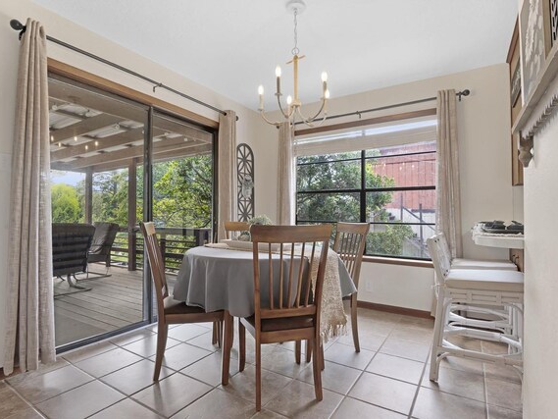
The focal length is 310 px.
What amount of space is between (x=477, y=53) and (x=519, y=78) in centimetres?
70

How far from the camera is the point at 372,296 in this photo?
12.3 ft

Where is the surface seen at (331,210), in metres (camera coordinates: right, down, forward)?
(0.71, 0.01, 4.21)

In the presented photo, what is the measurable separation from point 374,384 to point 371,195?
2338 millimetres

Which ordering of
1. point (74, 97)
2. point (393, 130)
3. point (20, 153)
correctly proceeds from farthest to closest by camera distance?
point (393, 130), point (74, 97), point (20, 153)

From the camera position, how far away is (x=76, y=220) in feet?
8.66

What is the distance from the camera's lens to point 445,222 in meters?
3.21

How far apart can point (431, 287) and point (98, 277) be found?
3328 millimetres

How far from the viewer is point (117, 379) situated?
6.89 feet

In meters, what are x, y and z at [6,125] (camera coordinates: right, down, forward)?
(-1.89, -0.58, 2.16)

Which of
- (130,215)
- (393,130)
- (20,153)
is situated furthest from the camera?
(393,130)

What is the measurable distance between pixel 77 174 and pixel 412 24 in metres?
3.04

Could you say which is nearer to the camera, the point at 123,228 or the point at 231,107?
the point at 123,228

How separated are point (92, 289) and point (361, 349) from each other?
239 centimetres

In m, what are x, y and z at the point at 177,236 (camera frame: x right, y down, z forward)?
(-1.15, 0.31, 3.53)

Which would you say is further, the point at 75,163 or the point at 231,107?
the point at 231,107

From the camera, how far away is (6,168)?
7.08 feet

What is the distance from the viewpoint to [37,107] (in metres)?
2.16

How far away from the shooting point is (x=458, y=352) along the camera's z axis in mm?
2041

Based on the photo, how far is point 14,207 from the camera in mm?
2066

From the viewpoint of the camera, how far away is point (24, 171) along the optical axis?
211cm

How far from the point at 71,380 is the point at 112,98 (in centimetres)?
231

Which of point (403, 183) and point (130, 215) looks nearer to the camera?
point (130, 215)
